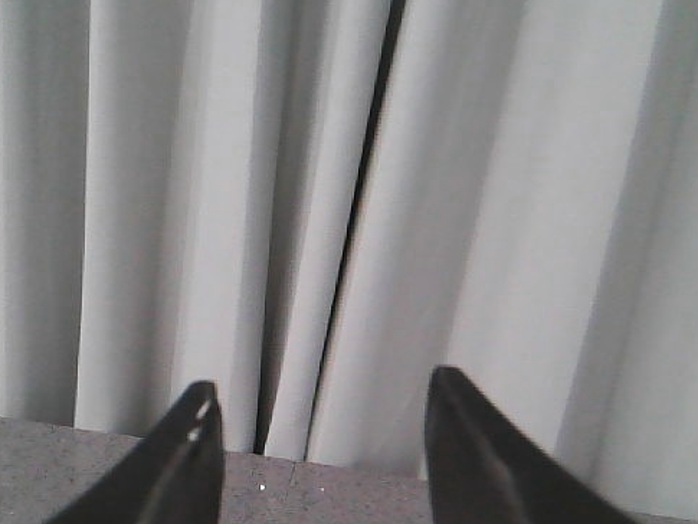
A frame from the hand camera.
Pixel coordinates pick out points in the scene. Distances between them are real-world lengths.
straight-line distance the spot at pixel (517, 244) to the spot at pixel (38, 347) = 49.4 cm.
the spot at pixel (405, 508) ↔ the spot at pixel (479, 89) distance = 38.7 cm.
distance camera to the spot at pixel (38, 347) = 73.0 cm.
